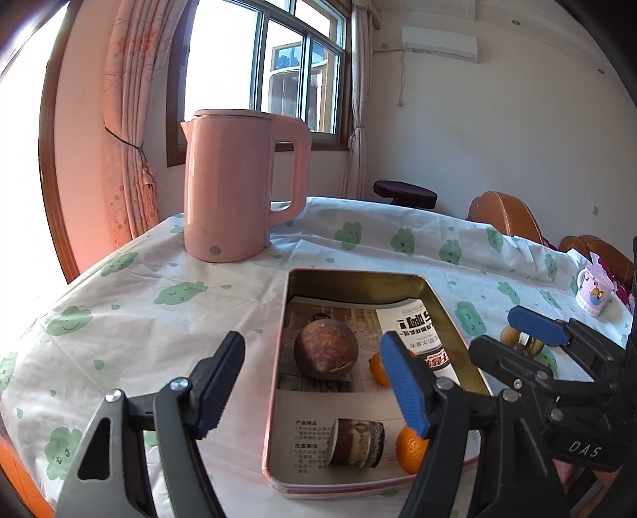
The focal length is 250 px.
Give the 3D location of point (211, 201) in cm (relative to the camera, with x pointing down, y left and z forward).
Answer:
(-9.5, 13.4, 29.5)

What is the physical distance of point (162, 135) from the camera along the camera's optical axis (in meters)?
0.72

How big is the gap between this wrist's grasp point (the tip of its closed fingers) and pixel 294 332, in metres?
0.10

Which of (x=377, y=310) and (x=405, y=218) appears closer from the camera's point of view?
(x=377, y=310)

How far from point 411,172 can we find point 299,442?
101.93 inches

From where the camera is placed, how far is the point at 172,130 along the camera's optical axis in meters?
0.75

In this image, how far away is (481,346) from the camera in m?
0.10

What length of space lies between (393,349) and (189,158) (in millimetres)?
324

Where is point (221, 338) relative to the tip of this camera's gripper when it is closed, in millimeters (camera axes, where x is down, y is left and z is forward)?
(26, 82, 75)

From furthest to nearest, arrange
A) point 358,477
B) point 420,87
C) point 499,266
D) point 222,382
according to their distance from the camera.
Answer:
point 420,87 > point 499,266 > point 358,477 > point 222,382

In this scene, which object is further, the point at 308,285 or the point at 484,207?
the point at 484,207

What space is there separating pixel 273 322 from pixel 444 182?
2.52 meters

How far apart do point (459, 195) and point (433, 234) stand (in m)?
2.24

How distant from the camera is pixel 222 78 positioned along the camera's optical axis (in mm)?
909

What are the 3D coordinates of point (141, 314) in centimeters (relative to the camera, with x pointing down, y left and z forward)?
(4.5, 18.0, 20.9)

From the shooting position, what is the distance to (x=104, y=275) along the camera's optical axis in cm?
23.1

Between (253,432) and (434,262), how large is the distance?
36.1 centimetres

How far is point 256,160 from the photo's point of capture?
29.4 cm

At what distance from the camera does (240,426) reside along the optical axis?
0.14m

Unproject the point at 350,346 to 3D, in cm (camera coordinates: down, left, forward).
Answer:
(5.3, -2.8, 16.7)

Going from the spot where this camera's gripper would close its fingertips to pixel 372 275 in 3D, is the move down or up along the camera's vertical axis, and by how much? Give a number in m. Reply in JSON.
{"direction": "up", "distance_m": 0.032}

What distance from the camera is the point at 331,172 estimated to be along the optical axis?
6.645 ft

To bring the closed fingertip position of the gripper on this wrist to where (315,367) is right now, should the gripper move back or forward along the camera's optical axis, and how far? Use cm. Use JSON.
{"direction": "forward", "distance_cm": 2.9}

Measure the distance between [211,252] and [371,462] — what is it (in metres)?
0.31

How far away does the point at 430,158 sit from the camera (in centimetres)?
205.9

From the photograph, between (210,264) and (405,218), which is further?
(405,218)

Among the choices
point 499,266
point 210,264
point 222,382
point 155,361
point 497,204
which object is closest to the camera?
point 222,382
